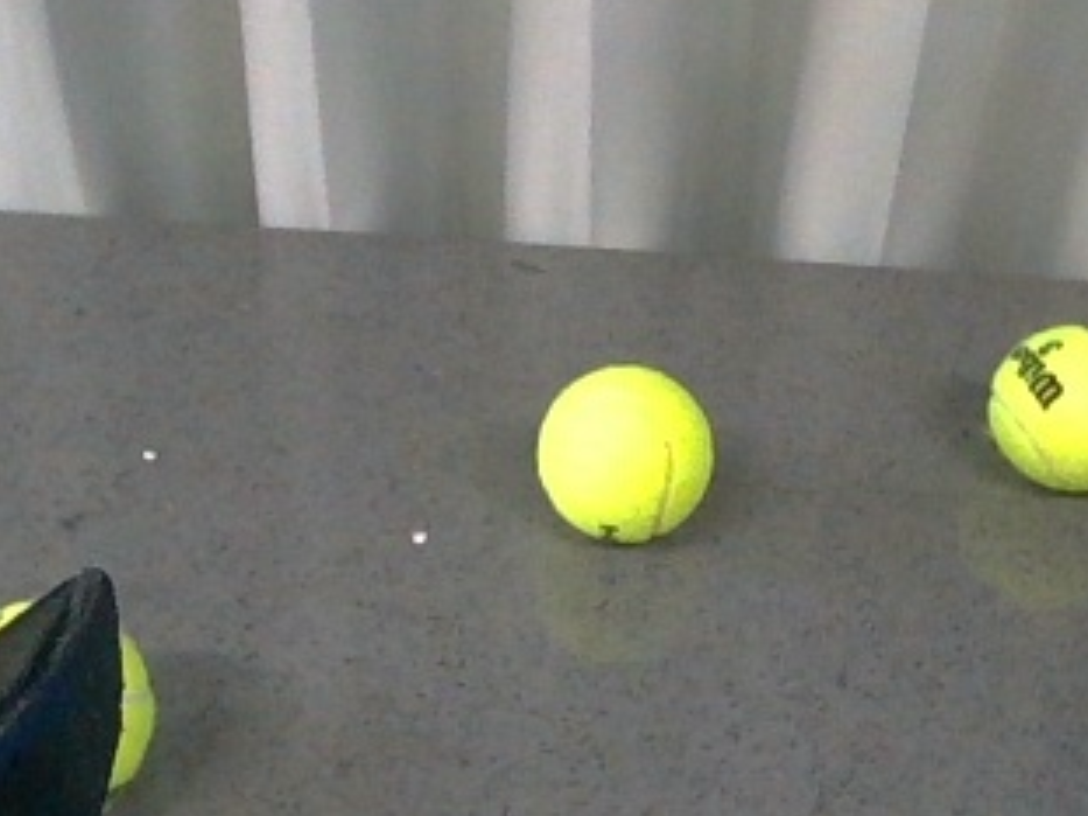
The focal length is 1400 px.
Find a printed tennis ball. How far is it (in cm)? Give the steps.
Location: (1079, 397)
Edge pixels: (1075, 327), (1075, 492)
Span in the image = 492 - 327 = 165 px
True span ~ 6.7 cm
Distance from the camera = focal length * true span / span in the image = 1400 * 6.7 / 165 = 56.8 cm
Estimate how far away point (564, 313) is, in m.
0.697
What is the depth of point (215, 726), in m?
0.456
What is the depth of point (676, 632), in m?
0.504
